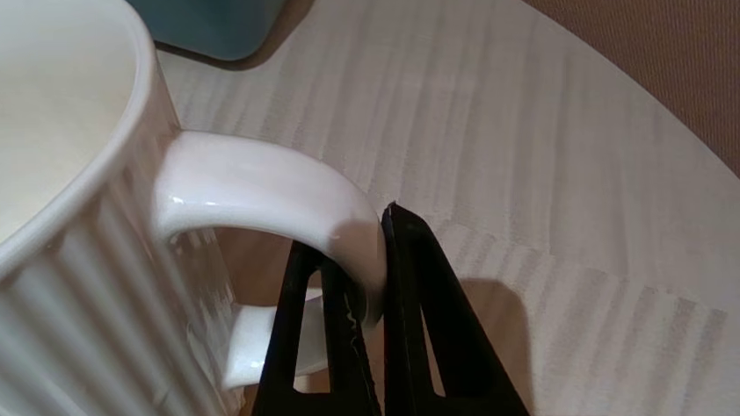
- The spot at pixel x=554, y=118 and the spot at pixel x=49, y=55: which of them is farther from the lens?
- the spot at pixel x=554, y=118
